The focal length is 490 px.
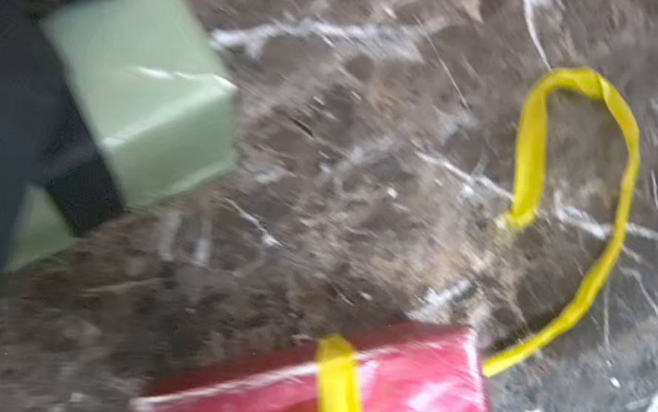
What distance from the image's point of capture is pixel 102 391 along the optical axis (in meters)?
0.230

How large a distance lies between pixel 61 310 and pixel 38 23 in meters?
0.118

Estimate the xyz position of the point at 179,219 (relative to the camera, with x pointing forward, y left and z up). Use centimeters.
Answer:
(25.6, 7.5, -0.8)

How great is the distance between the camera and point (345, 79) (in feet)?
0.957

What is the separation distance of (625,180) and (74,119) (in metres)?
0.305

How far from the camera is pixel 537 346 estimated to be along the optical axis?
10.39 inches

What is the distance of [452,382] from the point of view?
181 millimetres

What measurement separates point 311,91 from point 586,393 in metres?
0.227

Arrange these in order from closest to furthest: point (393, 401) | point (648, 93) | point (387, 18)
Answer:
point (393, 401), point (387, 18), point (648, 93)

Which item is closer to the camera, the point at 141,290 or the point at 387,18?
the point at 141,290

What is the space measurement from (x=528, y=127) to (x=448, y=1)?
0.286 feet

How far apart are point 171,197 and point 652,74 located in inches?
12.39

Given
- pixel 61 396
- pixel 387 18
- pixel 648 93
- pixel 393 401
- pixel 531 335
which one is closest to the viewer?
pixel 393 401

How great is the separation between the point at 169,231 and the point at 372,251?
10.6 centimetres

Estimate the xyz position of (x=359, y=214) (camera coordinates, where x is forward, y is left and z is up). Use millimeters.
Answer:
(273, -17, -5)

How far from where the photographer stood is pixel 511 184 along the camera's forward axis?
0.294 metres

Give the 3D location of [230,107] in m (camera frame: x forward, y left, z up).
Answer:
(0.216, 0.040, 0.037)

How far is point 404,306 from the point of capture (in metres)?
0.265

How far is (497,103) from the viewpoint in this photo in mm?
306

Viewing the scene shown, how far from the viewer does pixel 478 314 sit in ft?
0.889

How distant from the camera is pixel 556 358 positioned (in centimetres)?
27.2

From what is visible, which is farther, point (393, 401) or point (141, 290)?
point (141, 290)
